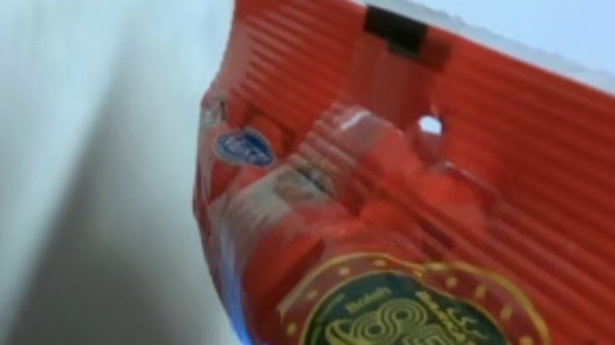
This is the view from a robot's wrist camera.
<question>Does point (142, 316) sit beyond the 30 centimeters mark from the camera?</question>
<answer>No</answer>
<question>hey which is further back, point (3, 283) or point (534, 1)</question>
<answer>Point (3, 283) sits farther back.</answer>
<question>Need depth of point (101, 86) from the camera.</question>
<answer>It's about 21.9 centimeters away.</answer>
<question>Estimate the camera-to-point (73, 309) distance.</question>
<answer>The depth is 24.0 centimeters.</answer>
